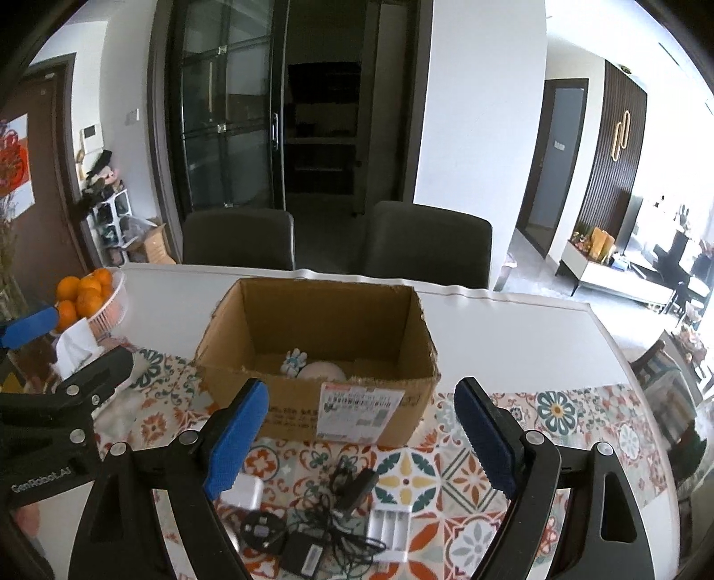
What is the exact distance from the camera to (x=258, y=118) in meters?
1.157

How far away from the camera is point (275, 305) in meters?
0.359

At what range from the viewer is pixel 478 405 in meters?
0.090

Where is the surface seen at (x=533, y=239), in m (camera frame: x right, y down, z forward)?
(2.196, -0.868, 2.945)

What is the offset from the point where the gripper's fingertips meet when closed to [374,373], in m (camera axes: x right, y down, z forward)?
(0.019, 0.062, 0.277)

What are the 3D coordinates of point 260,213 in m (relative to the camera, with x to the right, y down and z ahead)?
(-0.259, -0.242, 0.651)

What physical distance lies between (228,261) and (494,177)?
128.5cm

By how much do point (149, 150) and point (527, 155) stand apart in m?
2.188

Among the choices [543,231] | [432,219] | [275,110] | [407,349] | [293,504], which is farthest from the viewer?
[543,231]

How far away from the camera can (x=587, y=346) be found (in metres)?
0.484

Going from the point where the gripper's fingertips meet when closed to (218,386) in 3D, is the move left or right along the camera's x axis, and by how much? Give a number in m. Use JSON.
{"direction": "left", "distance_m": 0.146}

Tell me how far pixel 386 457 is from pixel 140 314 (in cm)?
59.2

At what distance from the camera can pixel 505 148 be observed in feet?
3.536

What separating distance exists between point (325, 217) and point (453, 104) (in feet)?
6.395

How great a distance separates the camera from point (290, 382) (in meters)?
0.227

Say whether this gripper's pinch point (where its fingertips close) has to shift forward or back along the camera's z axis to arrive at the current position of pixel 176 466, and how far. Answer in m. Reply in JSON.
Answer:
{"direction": "back", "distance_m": 0.074}

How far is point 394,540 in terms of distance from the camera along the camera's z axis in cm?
22.5

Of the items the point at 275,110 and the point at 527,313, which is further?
the point at 275,110

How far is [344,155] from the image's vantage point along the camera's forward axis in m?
2.860

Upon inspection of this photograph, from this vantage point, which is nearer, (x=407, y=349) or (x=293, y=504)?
(x=293, y=504)

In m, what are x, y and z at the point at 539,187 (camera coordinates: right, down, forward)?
(2.372, -1.599, 2.844)

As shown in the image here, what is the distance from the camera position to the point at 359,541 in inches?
8.25

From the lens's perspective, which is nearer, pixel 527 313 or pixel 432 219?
pixel 527 313

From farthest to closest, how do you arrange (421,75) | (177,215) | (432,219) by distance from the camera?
(177,215)
(421,75)
(432,219)

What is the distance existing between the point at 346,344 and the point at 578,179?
112.74 inches

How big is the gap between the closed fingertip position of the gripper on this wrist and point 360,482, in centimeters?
21.4

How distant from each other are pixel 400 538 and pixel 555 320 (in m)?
0.589
